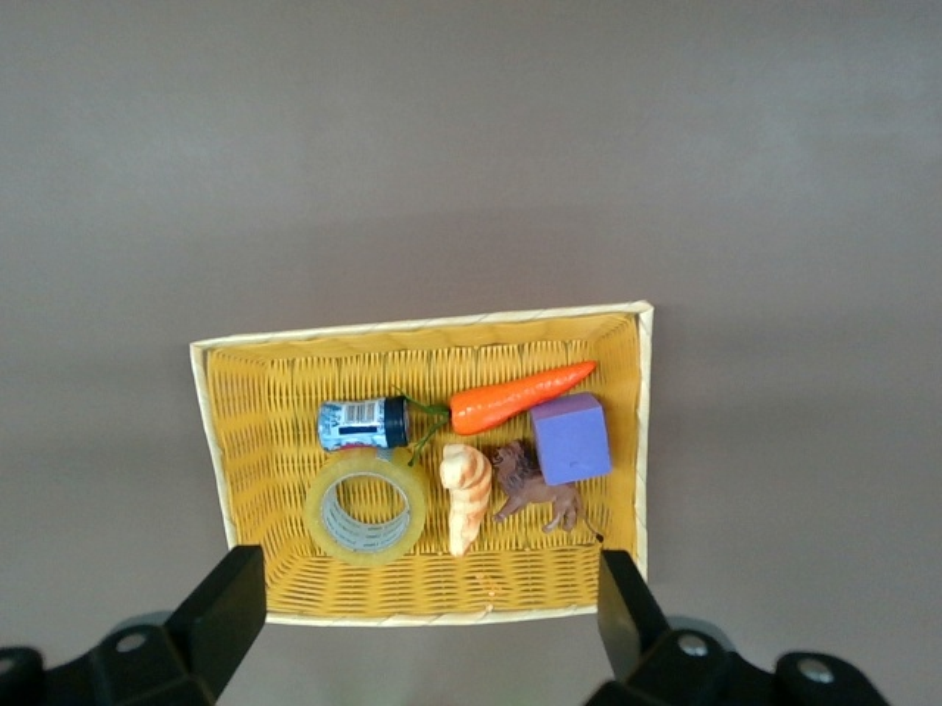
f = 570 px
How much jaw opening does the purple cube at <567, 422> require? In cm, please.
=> 6.1 cm
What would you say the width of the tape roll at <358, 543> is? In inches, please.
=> 4.4 in
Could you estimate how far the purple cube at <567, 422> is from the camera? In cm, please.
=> 49.5 cm
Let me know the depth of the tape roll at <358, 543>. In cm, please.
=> 54.2 cm
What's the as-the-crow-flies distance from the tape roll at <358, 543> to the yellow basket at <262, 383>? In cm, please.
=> 17.8 cm
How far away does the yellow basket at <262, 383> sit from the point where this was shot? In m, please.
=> 0.541 m
